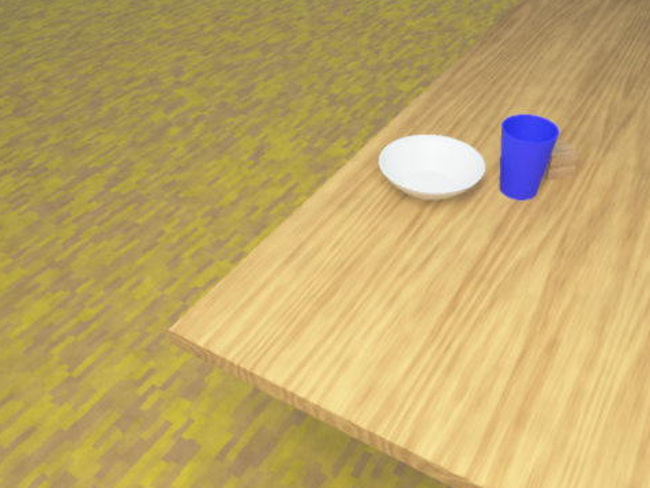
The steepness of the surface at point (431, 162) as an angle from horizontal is 39°.
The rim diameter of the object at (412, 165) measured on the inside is 15.7 cm.
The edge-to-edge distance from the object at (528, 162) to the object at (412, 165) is 2.4 cm.
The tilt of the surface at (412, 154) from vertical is 46°.
